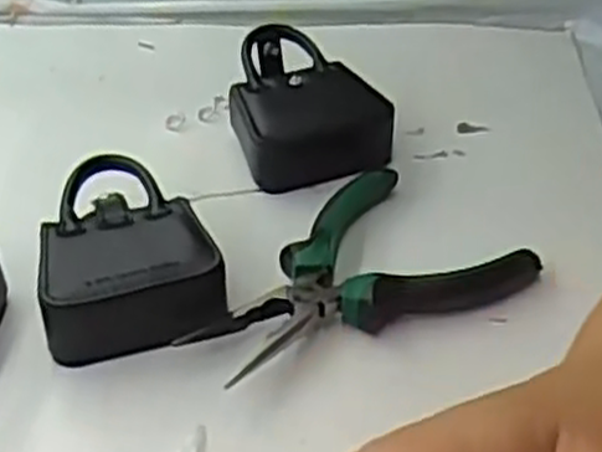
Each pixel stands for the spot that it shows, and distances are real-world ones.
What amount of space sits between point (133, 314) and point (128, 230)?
0.046 metres

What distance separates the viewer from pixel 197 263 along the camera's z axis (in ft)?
1.278

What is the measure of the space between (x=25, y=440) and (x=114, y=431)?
0.115 ft

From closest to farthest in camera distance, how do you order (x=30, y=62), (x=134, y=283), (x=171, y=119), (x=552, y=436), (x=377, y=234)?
(x=552, y=436)
(x=134, y=283)
(x=377, y=234)
(x=171, y=119)
(x=30, y=62)

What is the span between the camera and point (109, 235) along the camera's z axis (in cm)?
41.2

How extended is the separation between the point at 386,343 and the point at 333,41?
308mm

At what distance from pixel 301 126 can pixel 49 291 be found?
0.535ft

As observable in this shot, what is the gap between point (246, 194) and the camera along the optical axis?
0.496 meters

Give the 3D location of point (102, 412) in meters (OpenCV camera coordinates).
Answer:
(-0.079, 0.074, 0.379)

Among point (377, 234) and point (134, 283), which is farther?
point (377, 234)

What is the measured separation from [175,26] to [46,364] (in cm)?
32.0

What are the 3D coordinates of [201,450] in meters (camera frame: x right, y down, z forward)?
(-0.037, 0.082, 0.355)

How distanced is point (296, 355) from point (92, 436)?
87 mm

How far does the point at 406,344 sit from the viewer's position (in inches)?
15.87

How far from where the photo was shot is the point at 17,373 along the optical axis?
1.303 ft

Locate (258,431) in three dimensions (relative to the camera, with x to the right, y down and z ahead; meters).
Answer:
(-0.016, 0.077, 0.361)

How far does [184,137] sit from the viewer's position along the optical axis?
54.1 centimetres

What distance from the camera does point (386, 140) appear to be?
502mm

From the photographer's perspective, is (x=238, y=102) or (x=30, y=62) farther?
(x=30, y=62)

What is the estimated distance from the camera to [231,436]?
14.08 inches

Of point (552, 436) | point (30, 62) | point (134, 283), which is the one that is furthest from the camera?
point (30, 62)

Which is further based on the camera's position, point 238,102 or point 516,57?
point 516,57

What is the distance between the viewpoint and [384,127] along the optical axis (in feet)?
1.642
